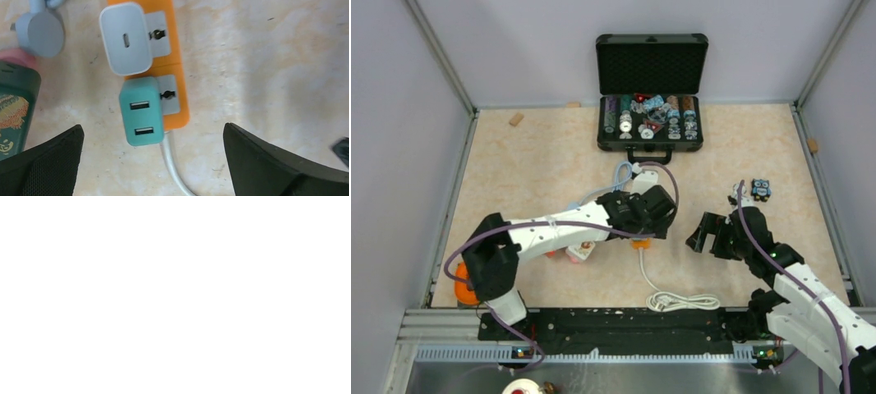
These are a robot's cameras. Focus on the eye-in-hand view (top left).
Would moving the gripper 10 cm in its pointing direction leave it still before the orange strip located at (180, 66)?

no

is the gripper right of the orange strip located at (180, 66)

no

